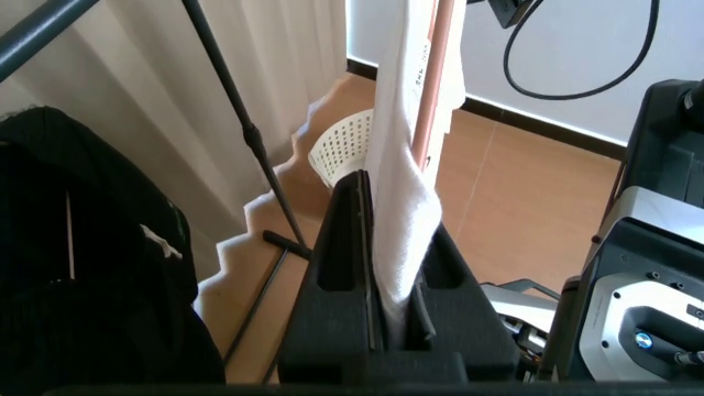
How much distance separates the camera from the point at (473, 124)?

The point at (473, 124) sits about 1.66 metres away.

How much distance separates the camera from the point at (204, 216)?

The point at (204, 216) sits about 1.12 metres away.

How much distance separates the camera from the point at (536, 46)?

The point at (536, 46) sits about 1.29 metres away.

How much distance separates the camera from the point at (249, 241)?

The point at (249, 241) sits about 1.45 metres away.

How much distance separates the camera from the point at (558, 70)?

The point at (558, 70) sits about 1.32 metres away.

